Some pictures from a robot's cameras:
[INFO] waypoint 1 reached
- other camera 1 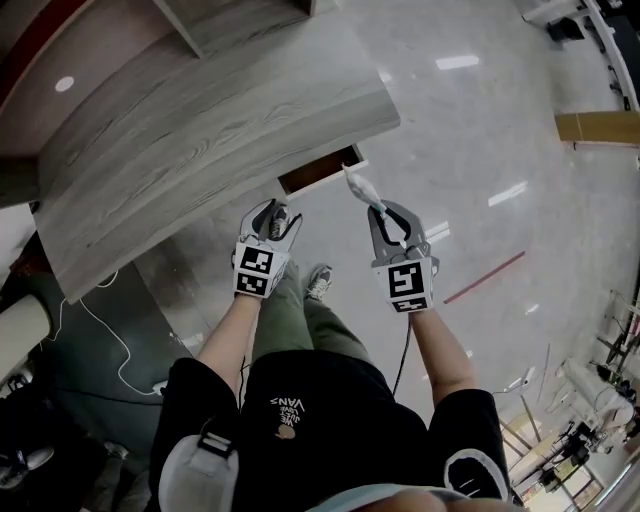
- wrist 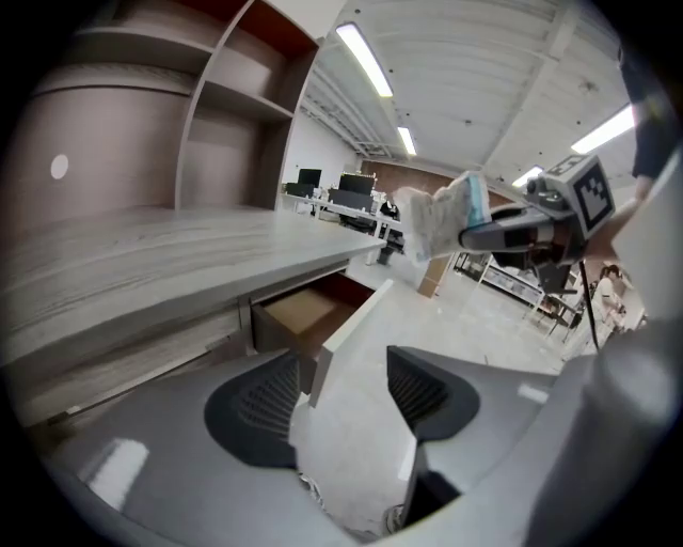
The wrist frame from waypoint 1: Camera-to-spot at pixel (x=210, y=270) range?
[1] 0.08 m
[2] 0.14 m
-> [1]
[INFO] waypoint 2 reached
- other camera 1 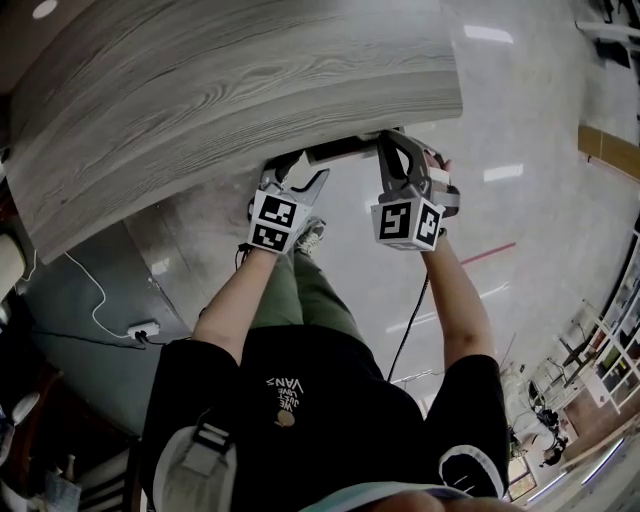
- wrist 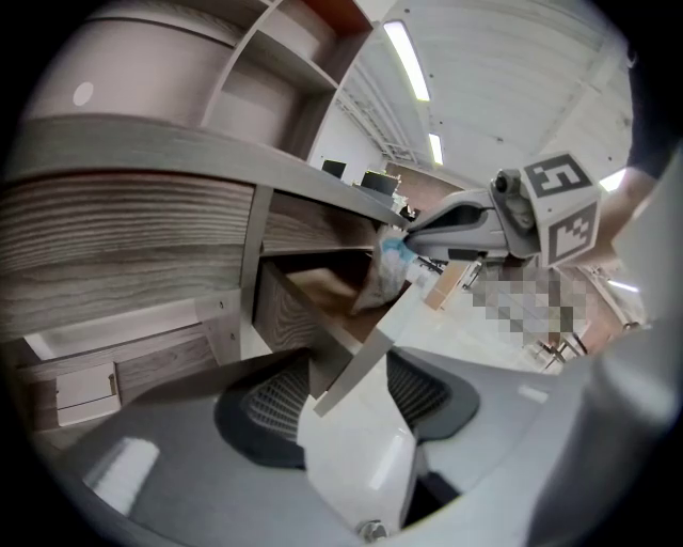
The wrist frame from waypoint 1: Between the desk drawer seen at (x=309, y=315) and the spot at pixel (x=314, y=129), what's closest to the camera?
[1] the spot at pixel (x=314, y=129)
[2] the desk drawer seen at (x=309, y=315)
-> [2]
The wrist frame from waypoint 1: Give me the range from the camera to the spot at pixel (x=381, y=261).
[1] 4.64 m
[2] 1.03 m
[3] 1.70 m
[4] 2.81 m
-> [4]
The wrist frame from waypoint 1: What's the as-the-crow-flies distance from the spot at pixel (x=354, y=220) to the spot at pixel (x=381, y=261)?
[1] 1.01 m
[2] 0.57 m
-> [1]
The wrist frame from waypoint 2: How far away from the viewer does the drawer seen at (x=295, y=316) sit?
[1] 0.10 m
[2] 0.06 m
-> [1]
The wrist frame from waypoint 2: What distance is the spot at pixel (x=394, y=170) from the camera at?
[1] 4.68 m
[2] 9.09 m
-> [1]
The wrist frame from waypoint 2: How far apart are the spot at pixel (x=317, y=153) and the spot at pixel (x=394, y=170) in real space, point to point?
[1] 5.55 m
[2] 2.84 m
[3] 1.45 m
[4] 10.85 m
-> [2]
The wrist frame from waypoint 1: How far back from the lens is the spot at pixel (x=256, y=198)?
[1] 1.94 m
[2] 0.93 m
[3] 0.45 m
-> [3]
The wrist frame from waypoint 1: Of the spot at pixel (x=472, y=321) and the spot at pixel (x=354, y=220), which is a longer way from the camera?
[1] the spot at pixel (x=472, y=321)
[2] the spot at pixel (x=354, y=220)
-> [2]
